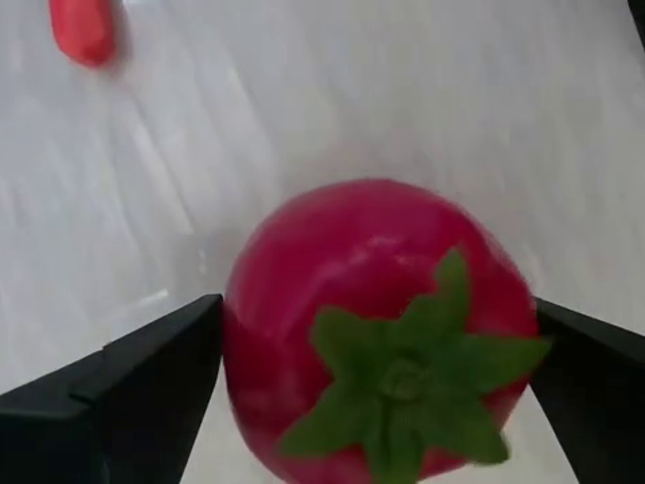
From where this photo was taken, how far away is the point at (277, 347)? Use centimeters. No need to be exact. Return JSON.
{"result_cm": 8}

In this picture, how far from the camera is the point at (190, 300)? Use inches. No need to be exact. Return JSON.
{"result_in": 5}

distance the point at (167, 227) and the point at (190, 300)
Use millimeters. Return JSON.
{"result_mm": 23}

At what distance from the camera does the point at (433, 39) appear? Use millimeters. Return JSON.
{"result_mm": 125}

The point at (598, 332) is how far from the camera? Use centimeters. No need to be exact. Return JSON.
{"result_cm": 8}

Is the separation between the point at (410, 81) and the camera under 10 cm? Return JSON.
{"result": false}

